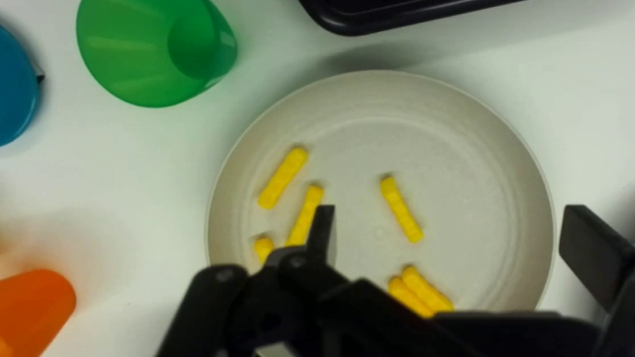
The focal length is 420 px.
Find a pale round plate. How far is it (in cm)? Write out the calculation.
Location: (380, 123)
Opposite edges: (230, 154), (553, 213)
Span in pixels = √((553 − 230)² + (213 − 154)²) = 328 px
True span ≈ 22.9 cm
Depth = focal length × true span / span in pixels = 420 × 22.9 / 328 = 29.3 cm
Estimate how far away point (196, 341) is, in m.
0.086
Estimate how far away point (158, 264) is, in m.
0.339
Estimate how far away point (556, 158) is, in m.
0.317
